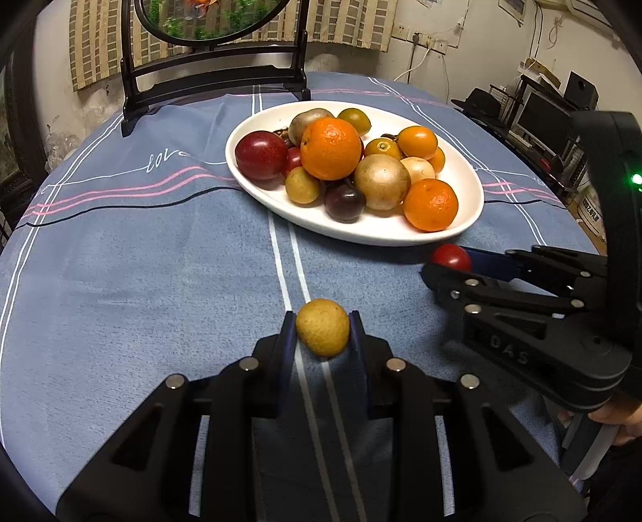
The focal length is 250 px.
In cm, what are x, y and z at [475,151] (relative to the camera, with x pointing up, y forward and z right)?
(17.3, 32.7, 25.7)

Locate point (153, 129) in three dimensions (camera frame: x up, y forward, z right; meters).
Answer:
(0.194, 0.282, -0.260)

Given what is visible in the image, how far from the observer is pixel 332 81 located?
18.84 inches

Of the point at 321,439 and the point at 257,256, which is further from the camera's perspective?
the point at 257,256

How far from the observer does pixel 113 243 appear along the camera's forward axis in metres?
0.150

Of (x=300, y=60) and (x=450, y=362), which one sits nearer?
(x=450, y=362)

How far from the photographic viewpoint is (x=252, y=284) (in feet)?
0.489

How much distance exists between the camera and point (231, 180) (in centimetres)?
19.8

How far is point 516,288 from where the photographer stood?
0.542 ft

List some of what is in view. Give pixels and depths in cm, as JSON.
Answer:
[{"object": "small yellow fruit", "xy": [322, 327], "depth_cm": 10.4}, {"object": "plate", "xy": [464, 189], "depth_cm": 21.6}]

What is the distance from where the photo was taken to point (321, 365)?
0.401 feet

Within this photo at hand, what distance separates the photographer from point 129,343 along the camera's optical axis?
0.358 feet

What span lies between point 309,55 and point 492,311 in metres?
1.174

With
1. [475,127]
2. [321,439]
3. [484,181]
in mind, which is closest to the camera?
[321,439]

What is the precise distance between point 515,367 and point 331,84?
1.915 feet

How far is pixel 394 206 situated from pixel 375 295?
0.073 m

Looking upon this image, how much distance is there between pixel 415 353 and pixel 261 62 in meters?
1.153

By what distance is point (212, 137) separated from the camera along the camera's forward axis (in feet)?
0.863
